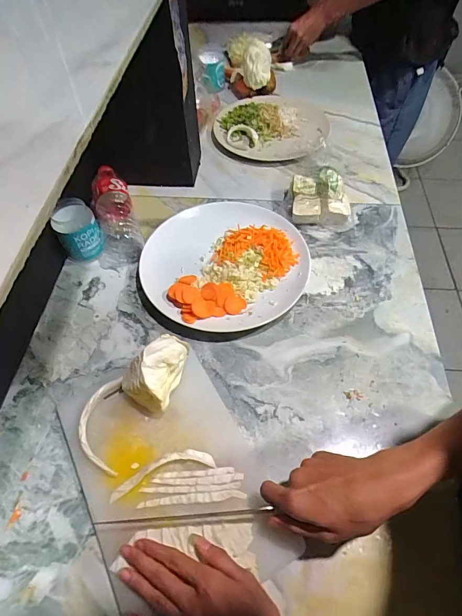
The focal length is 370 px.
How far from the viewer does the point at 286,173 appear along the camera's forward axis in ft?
2.471

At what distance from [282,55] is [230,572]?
105.6 cm

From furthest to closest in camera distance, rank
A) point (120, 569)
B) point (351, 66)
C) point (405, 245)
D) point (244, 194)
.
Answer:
point (351, 66)
point (244, 194)
point (405, 245)
point (120, 569)

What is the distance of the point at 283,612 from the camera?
0.373 metres

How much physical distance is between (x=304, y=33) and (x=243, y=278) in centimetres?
73.3

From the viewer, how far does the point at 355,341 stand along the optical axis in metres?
0.539

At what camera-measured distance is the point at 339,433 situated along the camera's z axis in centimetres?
47.0

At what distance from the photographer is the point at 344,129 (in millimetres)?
810

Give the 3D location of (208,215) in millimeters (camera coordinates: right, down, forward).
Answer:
(-40, -165, 662)

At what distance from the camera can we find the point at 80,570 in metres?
0.395

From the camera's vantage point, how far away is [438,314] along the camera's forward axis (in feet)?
5.057

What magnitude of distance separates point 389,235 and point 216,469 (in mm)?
481

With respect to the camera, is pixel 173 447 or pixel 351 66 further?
pixel 351 66

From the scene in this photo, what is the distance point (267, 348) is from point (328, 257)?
7.98 inches

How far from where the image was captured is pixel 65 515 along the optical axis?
425 millimetres

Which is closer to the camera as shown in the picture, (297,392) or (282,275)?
(297,392)

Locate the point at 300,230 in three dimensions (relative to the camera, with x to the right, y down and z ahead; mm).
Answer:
(122, -136, 657)

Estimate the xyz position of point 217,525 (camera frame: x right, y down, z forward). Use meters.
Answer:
(-0.014, 0.236, 0.405)

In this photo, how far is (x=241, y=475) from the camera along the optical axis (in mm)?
436

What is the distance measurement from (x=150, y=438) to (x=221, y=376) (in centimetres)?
12.2

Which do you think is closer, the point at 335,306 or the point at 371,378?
the point at 371,378

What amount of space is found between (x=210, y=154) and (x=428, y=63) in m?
0.652

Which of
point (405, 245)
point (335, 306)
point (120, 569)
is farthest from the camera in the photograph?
point (405, 245)
